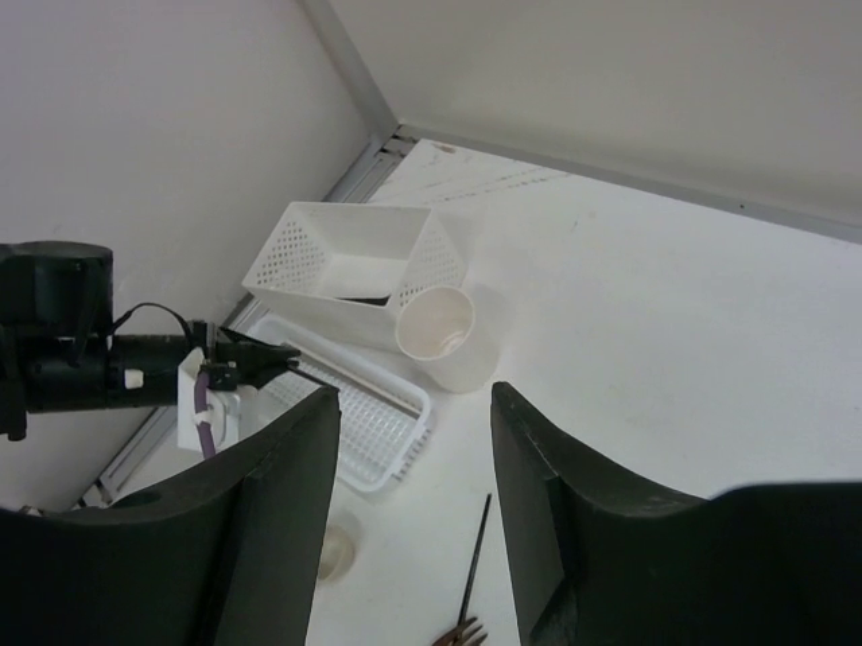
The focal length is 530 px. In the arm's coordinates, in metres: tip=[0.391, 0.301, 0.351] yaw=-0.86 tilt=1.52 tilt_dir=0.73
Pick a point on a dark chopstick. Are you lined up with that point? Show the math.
Dark chopstick: at (474, 564)
Spot straight below the gripper: (587, 597)
Gap right in the image ≈ -0.085 m
Gap up in the image ≈ 0.031 m
Image right, in the arm's axes = (cos(yaw), sin(yaw)) = (cos(-0.86), sin(-0.86)) = (0.652, -0.758)
Image up, in the arm's axes = (-sin(yaw), cos(yaw)) = (0.758, 0.652)
Move = gap right * image right + gap up * image up = -0.085 * (0.652, -0.758) + 0.031 * (0.758, 0.652) = (-0.032, 0.085) m
Target = tip + move = (0.391, 0.301) + (-0.032, 0.085) = (0.359, 0.386) m
Distance to move = sqrt((-0.032)^2 + 0.085^2) = 0.091 m
Lined up (within 0.02 m)? 0.091 >= 0.02, so no
